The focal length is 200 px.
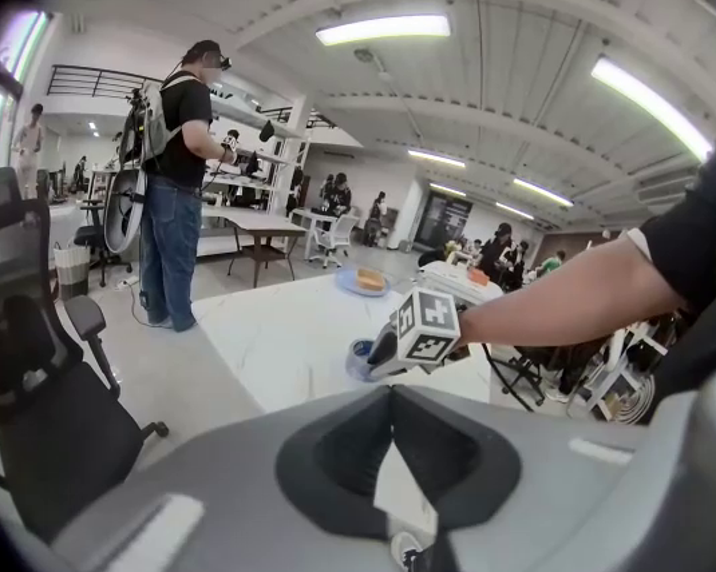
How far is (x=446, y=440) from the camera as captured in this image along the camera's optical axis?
2.50 inches

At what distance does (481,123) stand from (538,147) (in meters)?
1.09

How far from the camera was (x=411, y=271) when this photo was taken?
13.699 ft

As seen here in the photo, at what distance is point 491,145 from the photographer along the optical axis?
263.4 centimetres

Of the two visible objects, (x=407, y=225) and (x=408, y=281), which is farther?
(x=407, y=225)

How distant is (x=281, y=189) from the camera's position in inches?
117.64

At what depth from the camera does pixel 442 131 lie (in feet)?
9.68

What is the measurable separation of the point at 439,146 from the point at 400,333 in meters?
4.86

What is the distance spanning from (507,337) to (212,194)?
323.1cm

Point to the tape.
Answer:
(356, 354)

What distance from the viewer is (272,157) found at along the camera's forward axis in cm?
235.1

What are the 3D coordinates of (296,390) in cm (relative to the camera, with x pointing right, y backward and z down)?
(-11.0, -32.4, 18.1)

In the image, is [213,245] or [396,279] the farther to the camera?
[396,279]

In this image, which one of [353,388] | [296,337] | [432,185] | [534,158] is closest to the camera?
[353,388]

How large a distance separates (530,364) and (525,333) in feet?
6.83

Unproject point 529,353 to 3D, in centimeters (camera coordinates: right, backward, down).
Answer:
(141.4, -128.6, 57.2)

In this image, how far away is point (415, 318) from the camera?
23.7 cm

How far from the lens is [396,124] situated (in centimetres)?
331.0
